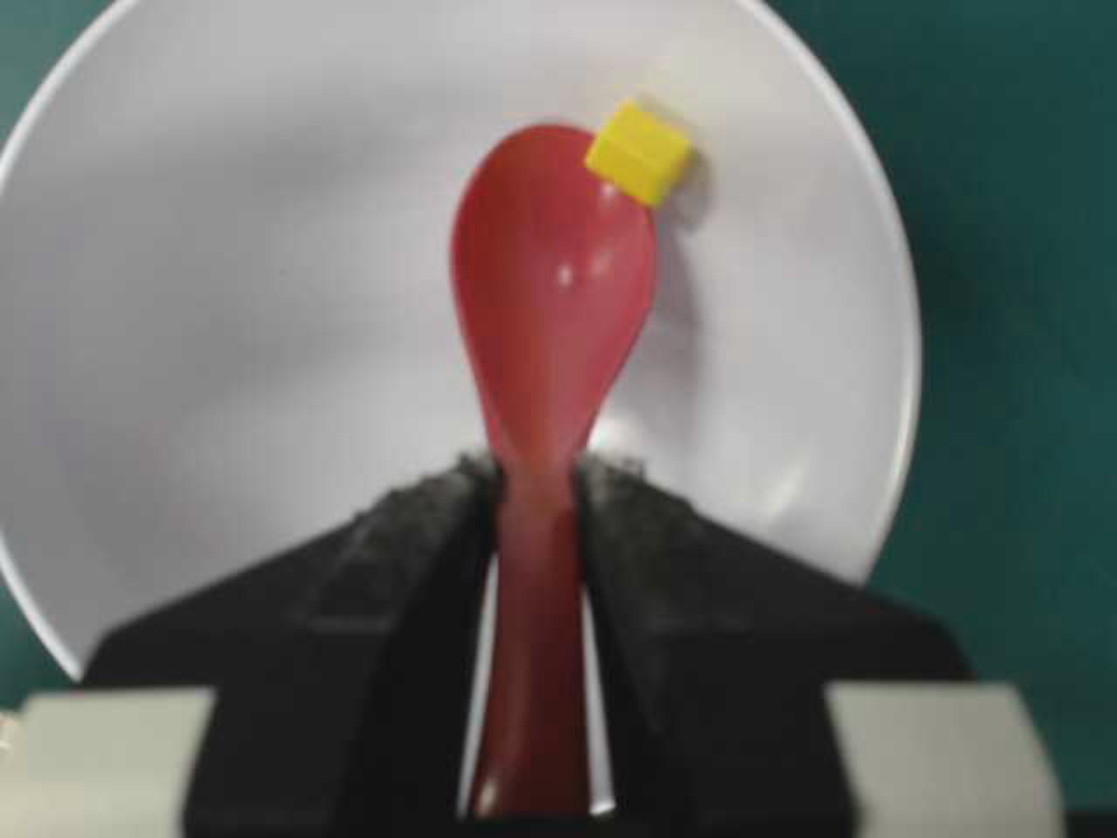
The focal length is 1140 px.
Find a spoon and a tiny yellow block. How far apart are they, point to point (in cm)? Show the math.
Spoon: pixel (552, 295), depth ~ 18.5 cm
Tiny yellow block: pixel (637, 152), depth ~ 19.5 cm
Difference in the image plane ~ 3.0 cm
Depth difference = 19.5 - 18.5 = 1.0 cm
Total distance = sqrt(difference in the image plane**2 + depth difference**2) = sqrt(3.0**2 + 1.0**2) = 3.2 cm
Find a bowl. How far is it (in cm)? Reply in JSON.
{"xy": [227, 332], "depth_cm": 21.9}
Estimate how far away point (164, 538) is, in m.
0.203
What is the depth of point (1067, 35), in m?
0.240
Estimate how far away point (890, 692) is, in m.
0.077
